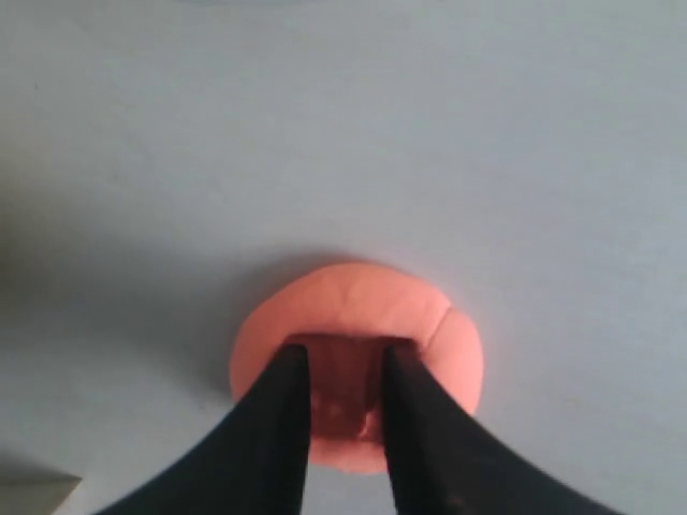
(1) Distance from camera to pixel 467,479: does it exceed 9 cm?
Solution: no
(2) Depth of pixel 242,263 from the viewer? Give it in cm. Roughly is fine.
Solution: roughly 14 cm
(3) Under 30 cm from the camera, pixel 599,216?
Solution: yes
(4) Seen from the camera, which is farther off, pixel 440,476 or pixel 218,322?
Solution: pixel 218,322
